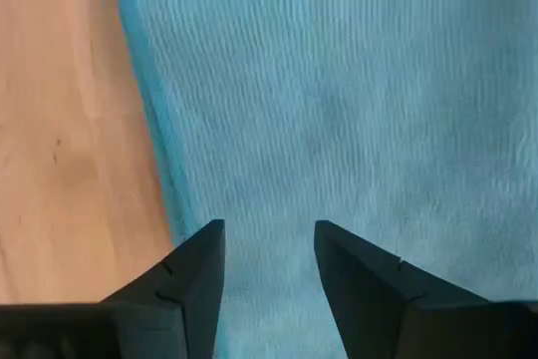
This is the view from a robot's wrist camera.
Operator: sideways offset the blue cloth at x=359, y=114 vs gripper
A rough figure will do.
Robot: right: 3 cm
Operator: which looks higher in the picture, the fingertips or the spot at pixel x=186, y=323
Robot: the fingertips
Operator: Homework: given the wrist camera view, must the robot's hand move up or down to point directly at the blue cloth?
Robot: up
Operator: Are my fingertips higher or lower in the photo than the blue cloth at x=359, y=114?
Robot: lower
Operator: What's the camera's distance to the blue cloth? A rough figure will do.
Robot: approx. 12 cm
